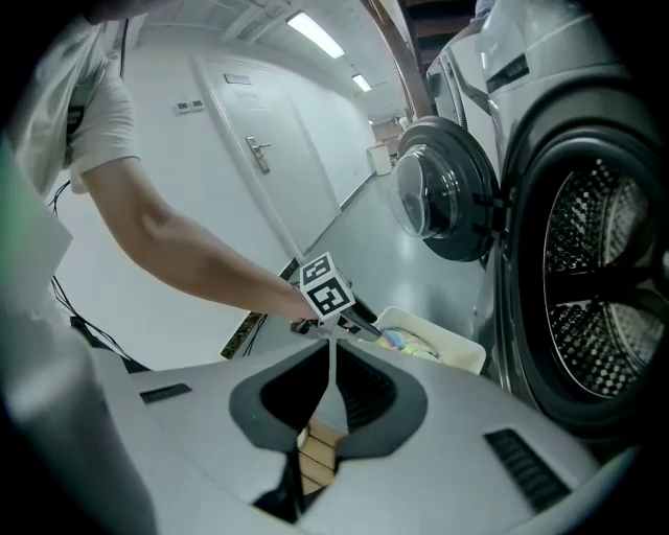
Q: How far away from the viewer does the white room door at (261, 157) sit?
A: 108.2 centimeters
Q: what's the real distance the point at (362, 255) to the white room door at (261, 157)
A: 115.9 centimeters
Q: Is the point at (372, 216) nearer to the point the photo was taken from than the point at (375, 177)? Yes or no?
A: Yes
Q: Tell me if the point at (241, 246) is nearer to the camera than 200 centimeters. Yes or no?
A: Yes
Q: What depth would a depth sensor at the camera report for the point at (206, 158)?
A: 72.4 centimeters
Q: Quick one: the point at (320, 166) nearer the lens than the point at (362, 255)? Yes or no?
A: No
